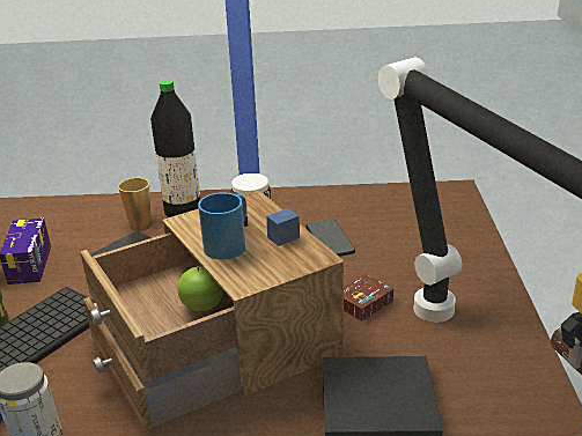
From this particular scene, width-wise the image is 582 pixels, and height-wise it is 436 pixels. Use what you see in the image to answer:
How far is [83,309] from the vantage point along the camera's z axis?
137.4 cm

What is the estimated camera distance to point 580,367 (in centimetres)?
105.2

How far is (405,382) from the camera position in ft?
3.813

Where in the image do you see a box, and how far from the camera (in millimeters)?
[380,400], 1128 millimeters

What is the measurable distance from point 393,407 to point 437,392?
10.2 centimetres

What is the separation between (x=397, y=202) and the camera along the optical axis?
1.721 meters

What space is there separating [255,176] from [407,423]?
0.660m

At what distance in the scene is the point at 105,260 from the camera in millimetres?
1255

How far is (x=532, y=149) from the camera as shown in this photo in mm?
1031

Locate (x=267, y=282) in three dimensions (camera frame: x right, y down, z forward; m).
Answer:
(-0.035, 0.100, 1.123)

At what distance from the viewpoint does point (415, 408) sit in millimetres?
1111

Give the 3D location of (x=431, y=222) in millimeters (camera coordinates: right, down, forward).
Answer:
(241, 9, 1270)

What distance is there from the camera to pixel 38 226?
1.537 metres

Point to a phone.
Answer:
[331, 236]
